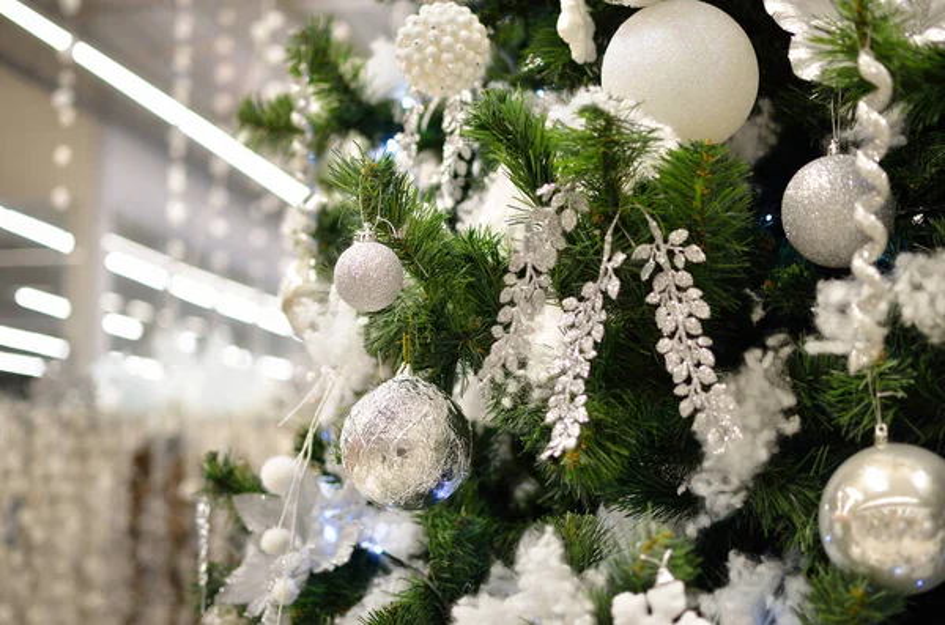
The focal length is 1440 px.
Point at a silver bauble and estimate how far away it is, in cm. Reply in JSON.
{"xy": [407, 444], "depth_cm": 91.6}
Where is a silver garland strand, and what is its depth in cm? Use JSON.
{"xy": [867, 216], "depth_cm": 79.2}
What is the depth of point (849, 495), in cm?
79.1
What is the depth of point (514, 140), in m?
0.894
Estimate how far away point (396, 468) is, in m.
0.918
